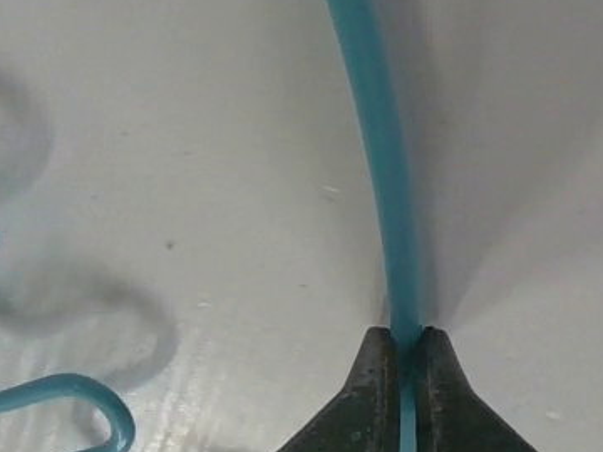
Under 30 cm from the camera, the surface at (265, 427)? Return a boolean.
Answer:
true
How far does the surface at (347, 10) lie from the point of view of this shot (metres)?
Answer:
0.130 m or so.
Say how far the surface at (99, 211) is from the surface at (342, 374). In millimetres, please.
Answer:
Looks like 61 mm.
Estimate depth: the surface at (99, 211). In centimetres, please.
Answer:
15.2 cm, roughly.
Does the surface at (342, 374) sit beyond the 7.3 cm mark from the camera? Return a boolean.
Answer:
true
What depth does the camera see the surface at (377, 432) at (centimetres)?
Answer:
Looks like 9.1 cm.
